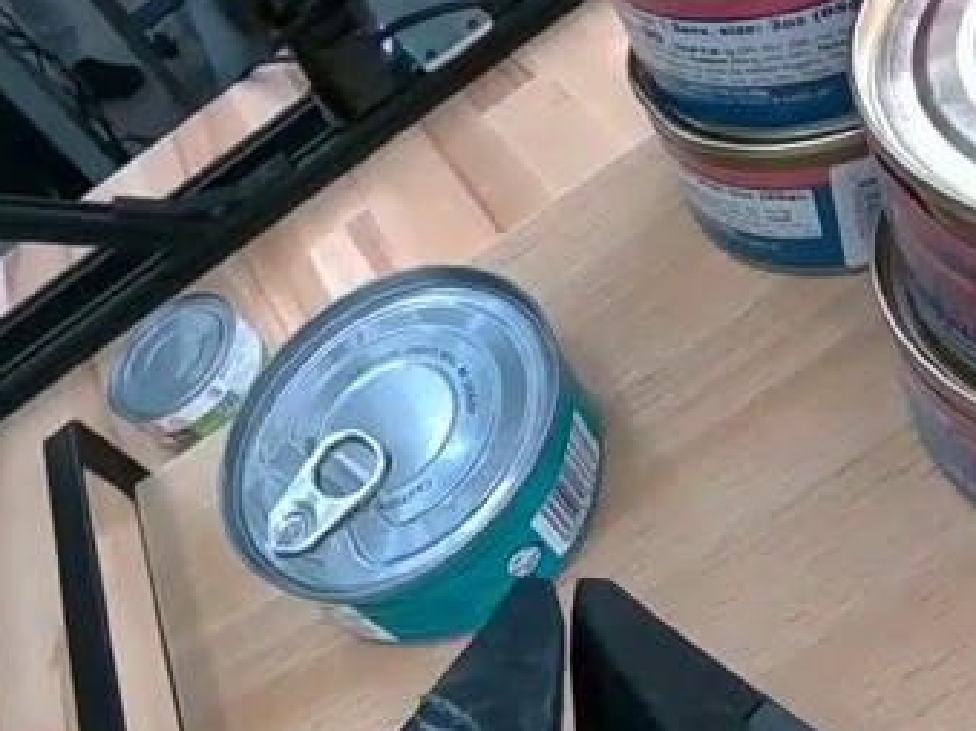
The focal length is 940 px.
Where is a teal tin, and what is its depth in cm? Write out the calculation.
Location: (407, 476)
Opposite edges: (257, 572), (563, 357)
Apparent size = sqrt((563 - 257)^2 + (572 - 357)^2) = 374 px
Actual size ≈ 8.1 cm
Distance = focal length * actual size / apparent size = 940 * 8.1 / 374 = 20.4 cm
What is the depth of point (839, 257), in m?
0.21
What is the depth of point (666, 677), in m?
0.08
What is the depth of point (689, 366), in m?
0.22
